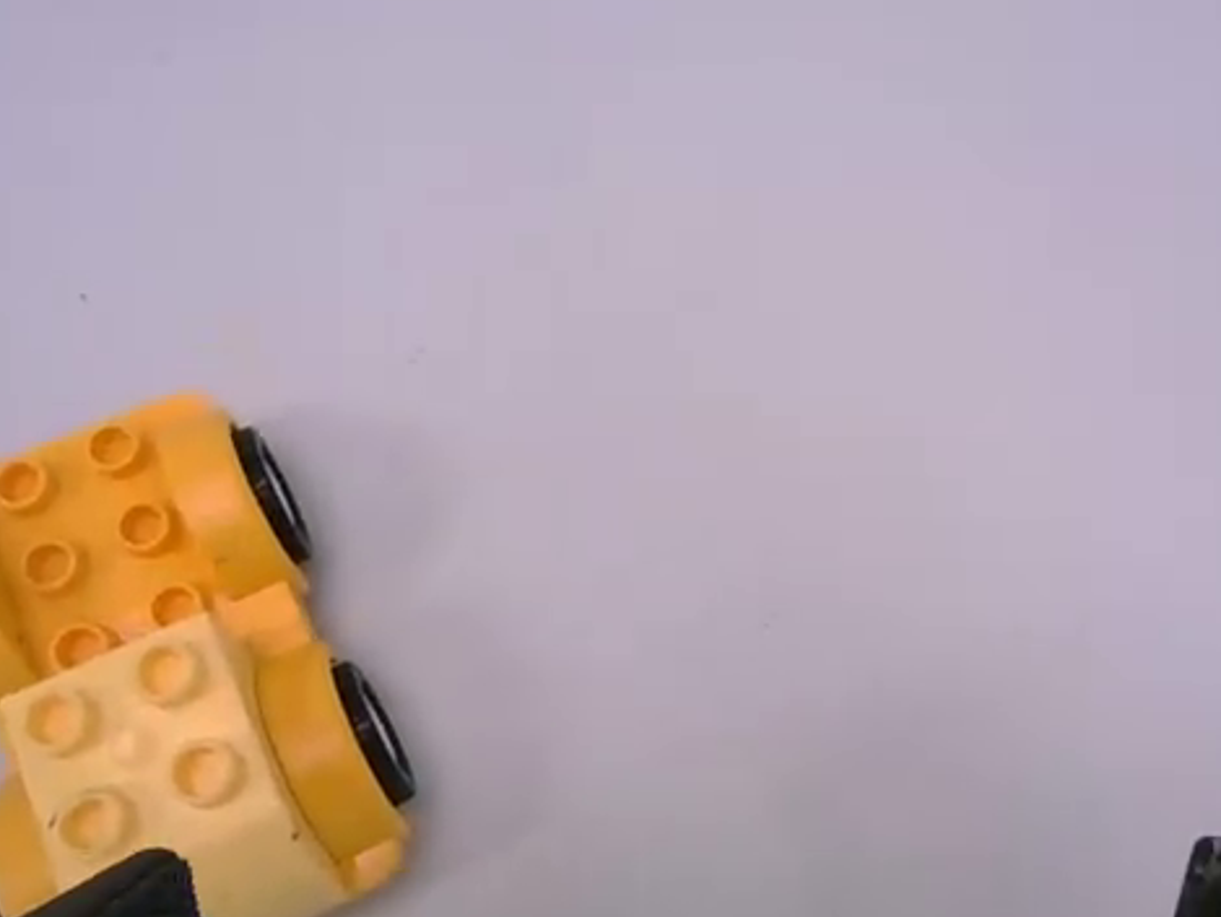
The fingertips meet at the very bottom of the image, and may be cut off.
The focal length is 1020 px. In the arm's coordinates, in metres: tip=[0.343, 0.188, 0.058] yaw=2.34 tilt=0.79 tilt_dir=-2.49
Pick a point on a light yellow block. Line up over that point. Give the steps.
Light yellow block: at (177, 767)
Spot straight below the gripper: (631, 893)
Error right in the picture ≈ -0.067 m
Error up in the picture ≈ 0.017 m
Picture right, in the arm's axes = (cos(yaw), sin(yaw)) = (cos(2.34), sin(2.34)) = (-0.696, 0.718)
Picture up, in the arm's axes = (-sin(yaw), cos(yaw)) = (-0.718, -0.696)
Move = error right · picture right + error up · picture up = -0.067 · (-0.696, 0.718) + 0.017 · (-0.718, -0.696) = (0.034, -0.060) m
New position = tip + move = (0.343, 0.188) + (0.034, -0.060) = (0.377, 0.128) m
Length of the move = √(0.034² + (-0.060)²) = 0.069 m
Lined up before moving (within 0.02 m)? 0.069 ≥ 0.02, so no
